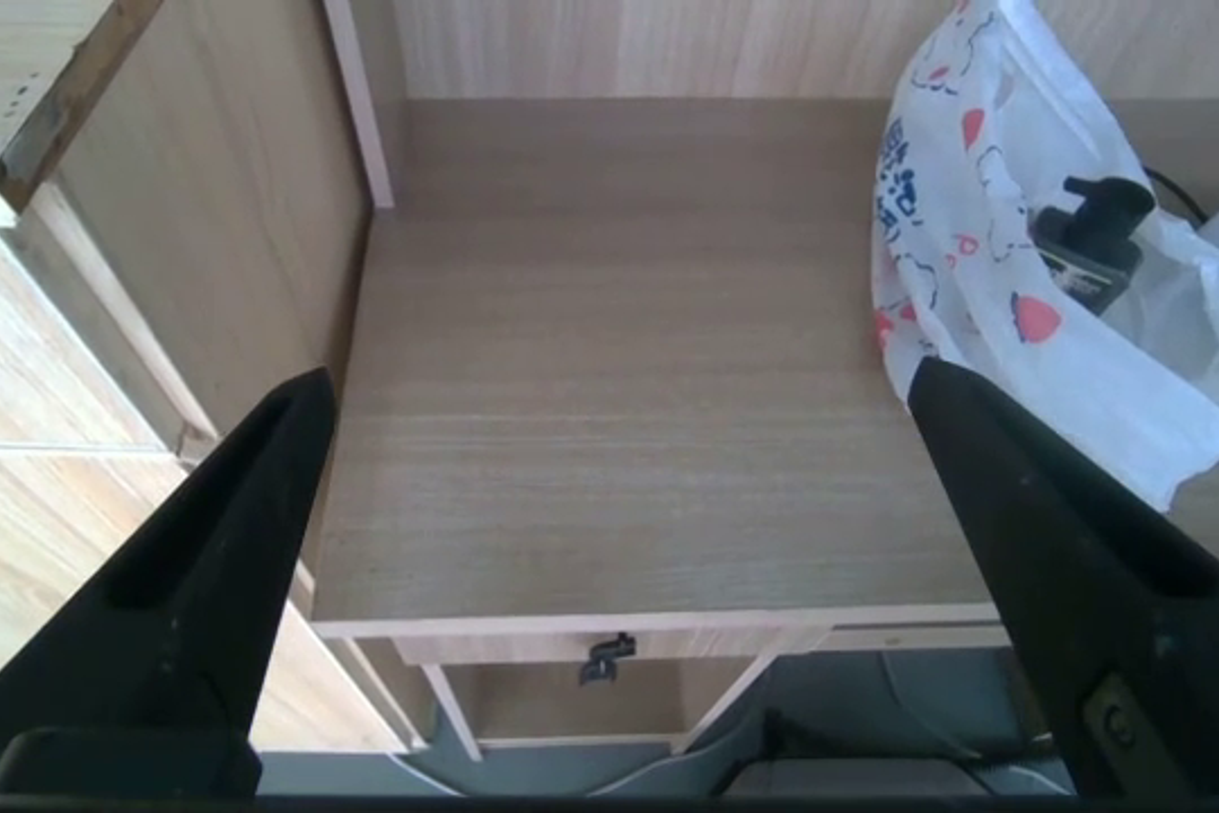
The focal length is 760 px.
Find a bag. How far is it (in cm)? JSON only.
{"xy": [1023, 269], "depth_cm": 38.8}
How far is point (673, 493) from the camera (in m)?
0.43
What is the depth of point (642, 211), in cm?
56.6
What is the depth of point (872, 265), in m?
0.51
